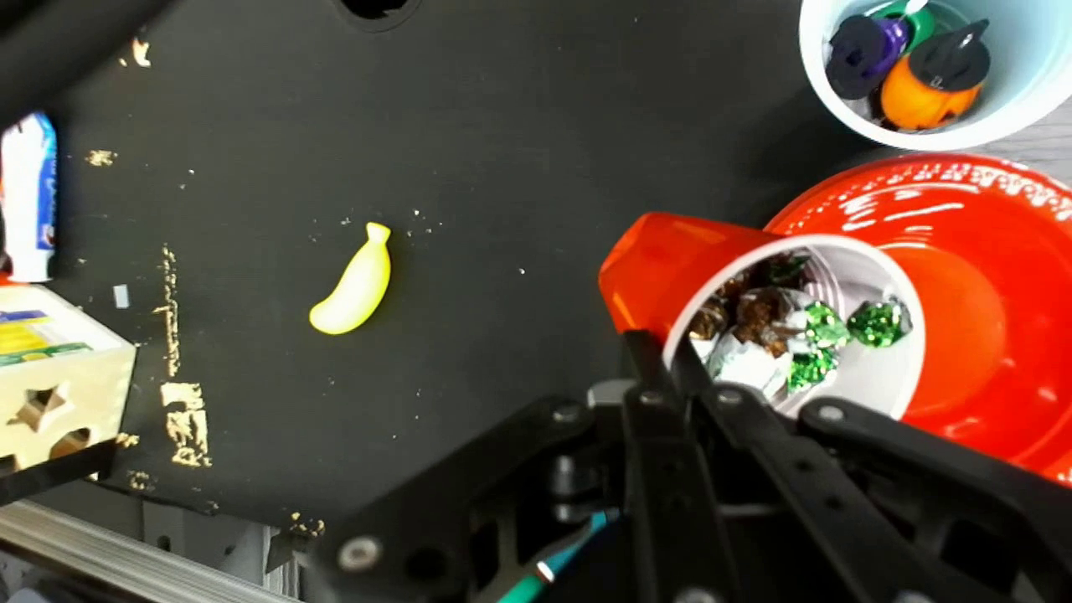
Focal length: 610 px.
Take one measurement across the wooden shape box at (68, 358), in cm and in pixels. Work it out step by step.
Real size: about 14.1 cm
Edge pixels: (68, 302), (68, 453)
Size in the image = 453 - 302 = 151 px
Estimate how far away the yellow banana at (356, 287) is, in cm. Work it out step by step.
Real size: about 8.5 cm
Edge pixels: (327, 334), (389, 238)
Size in the image = sqrt((389 - 327)^2 + (334 - 238)^2) = 114 px
Depth = focal length * real size / size in the image = 610 * 8.5 / 114 = 45.5 cm
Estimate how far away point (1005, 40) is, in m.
0.260
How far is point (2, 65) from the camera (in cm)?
56.8
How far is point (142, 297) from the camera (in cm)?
55.4
